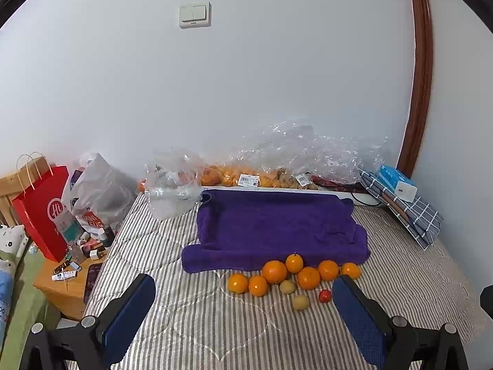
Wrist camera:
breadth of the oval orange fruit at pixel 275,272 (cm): 4.3
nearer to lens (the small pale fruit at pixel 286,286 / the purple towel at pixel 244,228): small pale fruit
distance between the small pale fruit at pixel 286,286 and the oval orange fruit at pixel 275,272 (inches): 1.2
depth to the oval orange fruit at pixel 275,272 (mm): 341
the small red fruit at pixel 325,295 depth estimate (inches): 12.5
